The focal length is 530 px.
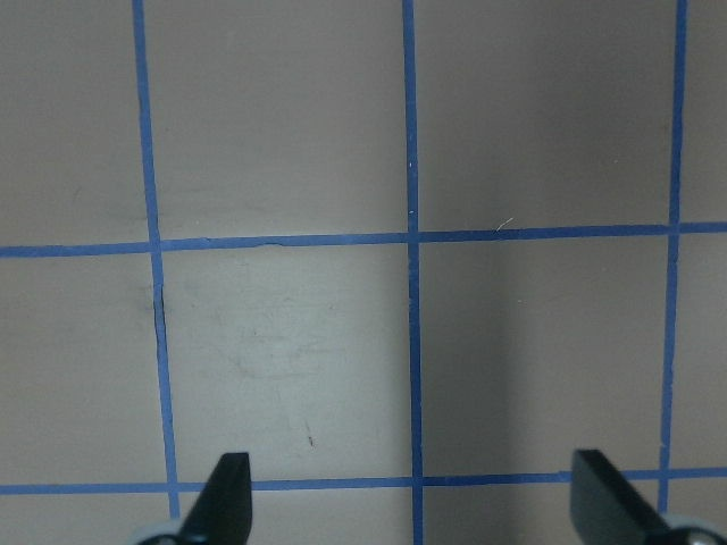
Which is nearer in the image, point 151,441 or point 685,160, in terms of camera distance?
point 685,160

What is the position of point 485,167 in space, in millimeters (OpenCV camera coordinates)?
(107, -95, 480)

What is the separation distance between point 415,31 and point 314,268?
232 millimetres

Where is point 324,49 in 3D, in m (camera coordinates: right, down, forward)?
(-0.040, -0.199, 0.470)

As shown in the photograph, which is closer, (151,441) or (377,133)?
(377,133)

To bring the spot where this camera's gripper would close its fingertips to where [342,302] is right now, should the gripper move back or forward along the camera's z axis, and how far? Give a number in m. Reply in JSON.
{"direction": "forward", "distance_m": 0.335}

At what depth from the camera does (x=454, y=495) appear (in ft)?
1.69

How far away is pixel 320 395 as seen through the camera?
50.5 centimetres

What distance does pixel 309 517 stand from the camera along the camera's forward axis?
1.702 ft

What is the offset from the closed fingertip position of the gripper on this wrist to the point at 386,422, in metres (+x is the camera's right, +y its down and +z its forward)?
(0.006, 0.088, 0.347)

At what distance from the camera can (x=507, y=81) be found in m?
0.47

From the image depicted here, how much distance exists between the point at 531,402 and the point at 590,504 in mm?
390

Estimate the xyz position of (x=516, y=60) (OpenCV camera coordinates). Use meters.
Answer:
(0.132, -0.189, 0.470)

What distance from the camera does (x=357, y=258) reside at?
490 millimetres

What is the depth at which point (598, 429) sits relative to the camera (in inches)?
19.92

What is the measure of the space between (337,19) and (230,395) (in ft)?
1.19

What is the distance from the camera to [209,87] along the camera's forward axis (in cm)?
47.4

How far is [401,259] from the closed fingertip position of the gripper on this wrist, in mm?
337

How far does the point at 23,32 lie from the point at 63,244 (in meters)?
0.19

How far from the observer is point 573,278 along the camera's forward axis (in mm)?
490

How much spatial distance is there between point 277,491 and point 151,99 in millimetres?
389

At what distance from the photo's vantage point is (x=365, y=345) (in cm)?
49.9

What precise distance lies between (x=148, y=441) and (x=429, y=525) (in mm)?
288

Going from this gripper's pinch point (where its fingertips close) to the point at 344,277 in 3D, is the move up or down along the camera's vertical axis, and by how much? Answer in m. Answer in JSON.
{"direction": "up", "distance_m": 0.053}

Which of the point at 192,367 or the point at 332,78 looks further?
the point at 192,367
